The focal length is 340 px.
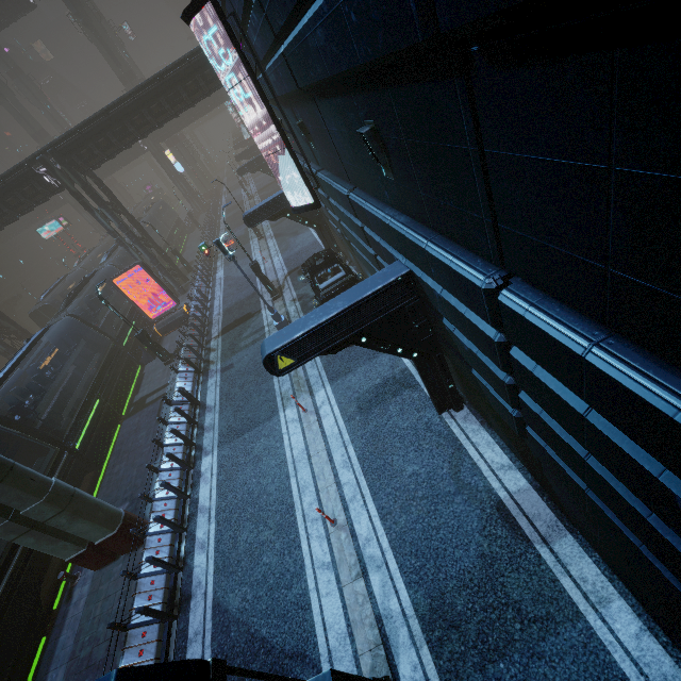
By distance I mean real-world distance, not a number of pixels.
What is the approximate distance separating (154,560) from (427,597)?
7.39m

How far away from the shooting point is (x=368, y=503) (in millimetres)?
9031

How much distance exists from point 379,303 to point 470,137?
412cm

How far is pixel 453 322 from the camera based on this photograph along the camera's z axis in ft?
20.0

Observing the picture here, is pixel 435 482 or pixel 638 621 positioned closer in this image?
pixel 638 621

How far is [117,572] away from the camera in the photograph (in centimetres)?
1114

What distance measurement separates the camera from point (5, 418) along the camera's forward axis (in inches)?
523

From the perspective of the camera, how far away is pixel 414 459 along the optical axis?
9.34 m

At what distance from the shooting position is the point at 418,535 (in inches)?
314

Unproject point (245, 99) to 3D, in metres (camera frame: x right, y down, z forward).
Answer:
(-6.87, -17.40, 24.58)

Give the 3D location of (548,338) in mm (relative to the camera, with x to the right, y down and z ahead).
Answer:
(2042, -16, 3342)

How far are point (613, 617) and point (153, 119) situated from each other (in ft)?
98.4

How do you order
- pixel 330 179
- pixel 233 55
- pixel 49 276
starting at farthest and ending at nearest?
1. pixel 49 276
2. pixel 233 55
3. pixel 330 179

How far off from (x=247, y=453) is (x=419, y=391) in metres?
6.56

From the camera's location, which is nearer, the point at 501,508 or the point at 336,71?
the point at 336,71

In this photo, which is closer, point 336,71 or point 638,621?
point 336,71

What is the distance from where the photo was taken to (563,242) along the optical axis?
2748 millimetres

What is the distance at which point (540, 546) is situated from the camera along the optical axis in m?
6.85

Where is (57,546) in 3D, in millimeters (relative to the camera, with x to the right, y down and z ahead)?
(-8634, 6293, 10406)

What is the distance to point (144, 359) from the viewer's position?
21.7 m

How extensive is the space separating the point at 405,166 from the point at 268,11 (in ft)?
14.6

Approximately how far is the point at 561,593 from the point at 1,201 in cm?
3327

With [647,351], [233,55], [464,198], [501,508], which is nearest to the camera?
[647,351]
